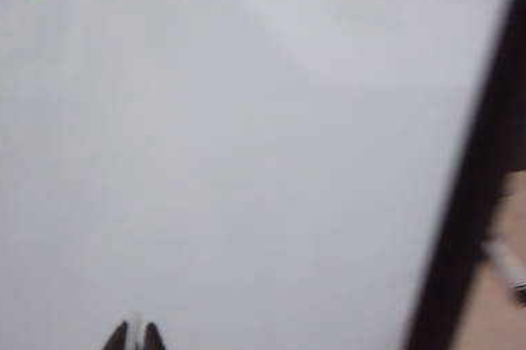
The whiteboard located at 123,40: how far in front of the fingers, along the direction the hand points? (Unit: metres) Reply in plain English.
The approach-axis offset between the TCP and the whiteboard located at 123,40 is 0.277 metres.
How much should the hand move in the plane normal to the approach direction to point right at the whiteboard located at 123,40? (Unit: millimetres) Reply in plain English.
In the gripper frame, pointing the fingers straight at the whiteboard located at 123,40 calls for a shift of 41 millimetres to the left and 91 millimetres down.
